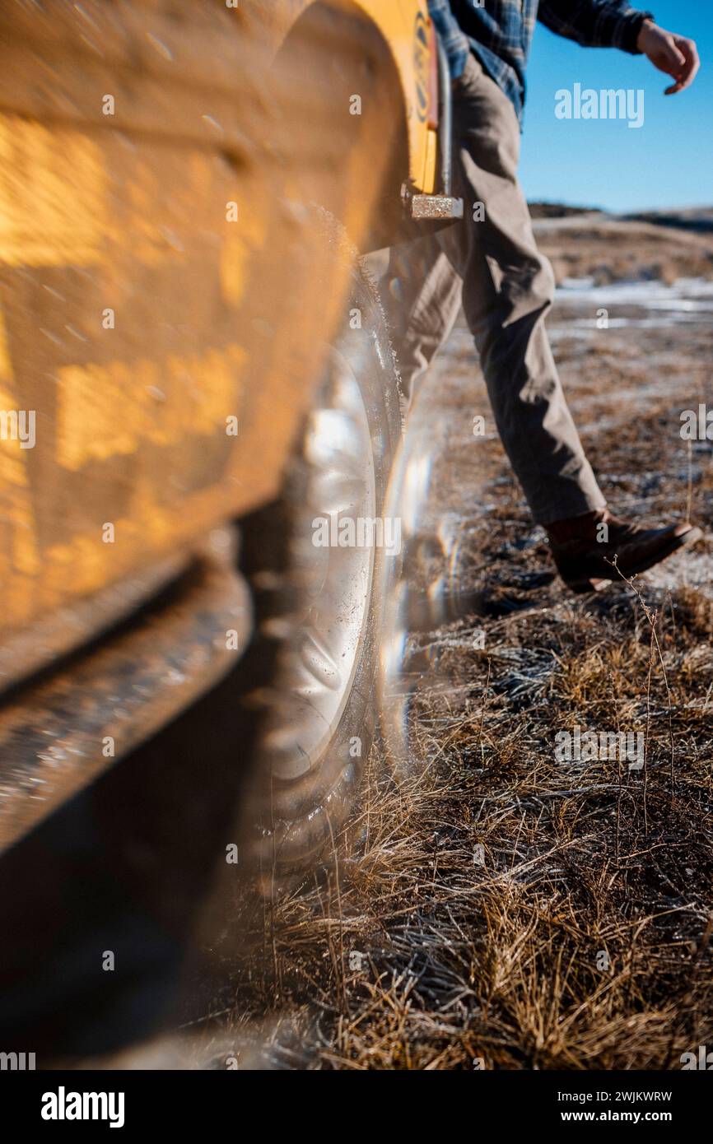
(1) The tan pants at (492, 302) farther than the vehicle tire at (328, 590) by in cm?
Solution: ~34.4 cm
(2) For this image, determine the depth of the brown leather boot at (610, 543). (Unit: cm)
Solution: ~158.3 cm
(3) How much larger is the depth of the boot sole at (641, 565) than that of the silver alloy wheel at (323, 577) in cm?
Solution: ~40.6 cm
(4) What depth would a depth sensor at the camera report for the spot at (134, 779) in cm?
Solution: ~114.9 cm
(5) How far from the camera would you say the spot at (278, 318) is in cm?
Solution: ~104.9 cm
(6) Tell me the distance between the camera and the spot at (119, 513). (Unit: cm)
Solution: ~98.7 cm
